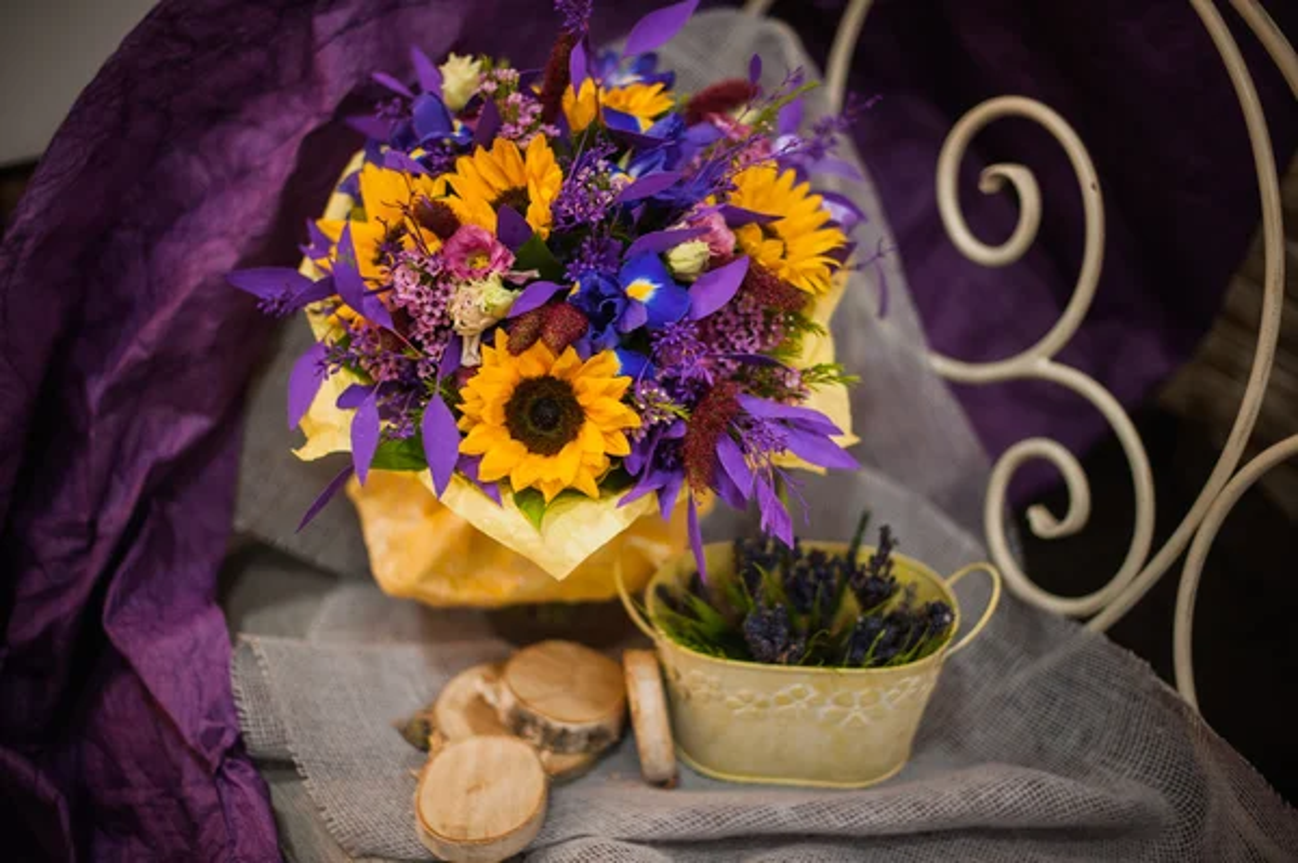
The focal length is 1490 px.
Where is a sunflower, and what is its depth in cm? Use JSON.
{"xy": [546, 418], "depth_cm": 76.9}
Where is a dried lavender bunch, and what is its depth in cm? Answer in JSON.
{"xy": [808, 608], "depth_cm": 87.9}
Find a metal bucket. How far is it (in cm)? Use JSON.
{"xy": [801, 699], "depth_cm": 84.2}
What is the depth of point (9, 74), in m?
0.95
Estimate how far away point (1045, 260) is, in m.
1.09
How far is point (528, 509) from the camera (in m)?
0.79
